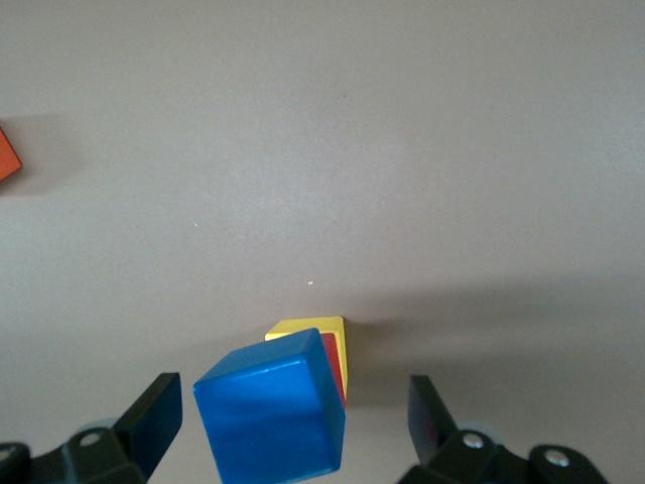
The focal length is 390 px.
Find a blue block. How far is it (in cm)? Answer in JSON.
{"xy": [270, 417], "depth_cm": 15.6}
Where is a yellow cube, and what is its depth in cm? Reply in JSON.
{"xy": [328, 325], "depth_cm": 27.7}
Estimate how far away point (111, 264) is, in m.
0.316
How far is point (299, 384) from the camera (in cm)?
15.5
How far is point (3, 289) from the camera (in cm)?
32.6
